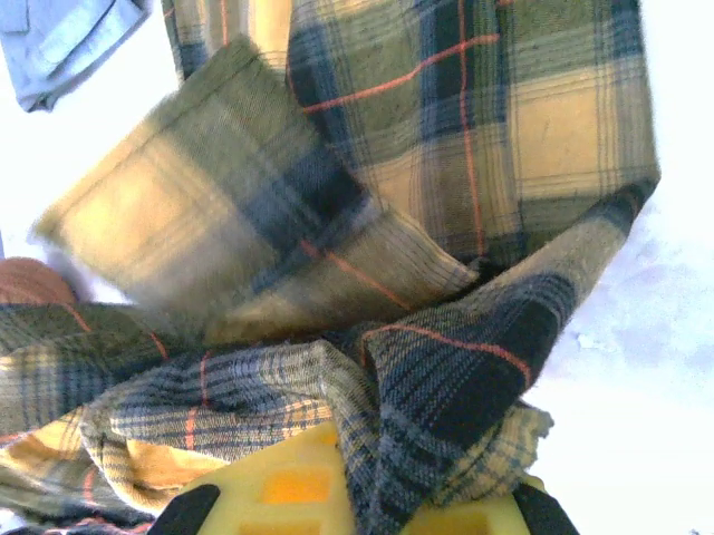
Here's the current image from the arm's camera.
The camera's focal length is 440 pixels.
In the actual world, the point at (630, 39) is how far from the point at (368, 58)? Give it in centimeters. 12.3 cm.
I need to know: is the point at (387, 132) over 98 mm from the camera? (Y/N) Y.
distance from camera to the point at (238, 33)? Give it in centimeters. 27.6 cm.
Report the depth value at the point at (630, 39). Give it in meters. 0.187 m.
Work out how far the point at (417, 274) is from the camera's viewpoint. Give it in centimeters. 15.4 cm.
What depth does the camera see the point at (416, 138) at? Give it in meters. 0.232 m.
